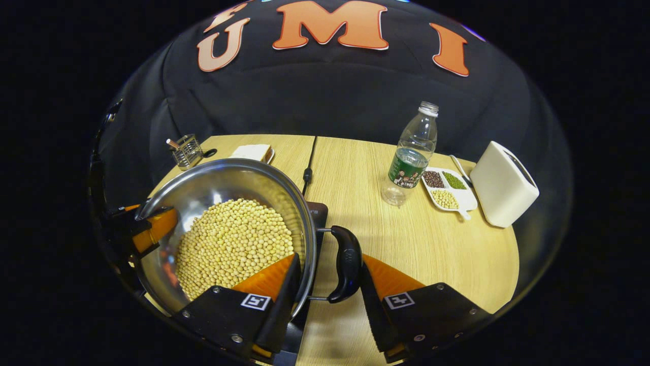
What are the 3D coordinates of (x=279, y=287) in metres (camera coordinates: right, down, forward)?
(-0.030, 0.073, 0.082)

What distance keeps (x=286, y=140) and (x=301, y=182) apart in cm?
25.4

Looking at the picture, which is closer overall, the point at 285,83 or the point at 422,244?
the point at 422,244

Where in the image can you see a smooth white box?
[502, 184]

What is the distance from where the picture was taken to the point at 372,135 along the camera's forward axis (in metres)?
0.585

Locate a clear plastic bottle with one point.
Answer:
(412, 152)

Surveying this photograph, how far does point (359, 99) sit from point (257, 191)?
48.5 cm

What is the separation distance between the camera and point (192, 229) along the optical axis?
19.0cm

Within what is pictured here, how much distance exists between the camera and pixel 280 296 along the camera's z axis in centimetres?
7.3

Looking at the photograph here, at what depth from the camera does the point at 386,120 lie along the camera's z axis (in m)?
0.524

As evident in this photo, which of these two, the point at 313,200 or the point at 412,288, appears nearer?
the point at 412,288

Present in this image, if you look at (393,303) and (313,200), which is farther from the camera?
(313,200)

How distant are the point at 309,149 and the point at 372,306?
47.0 cm

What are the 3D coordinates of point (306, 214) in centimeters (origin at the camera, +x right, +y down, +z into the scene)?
(-1.8, 2.8, 14.3)

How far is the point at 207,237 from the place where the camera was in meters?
0.185

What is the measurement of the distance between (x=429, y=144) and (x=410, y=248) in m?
0.199

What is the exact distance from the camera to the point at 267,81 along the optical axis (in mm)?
441

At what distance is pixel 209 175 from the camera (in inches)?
8.47

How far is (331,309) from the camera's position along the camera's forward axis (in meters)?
0.165
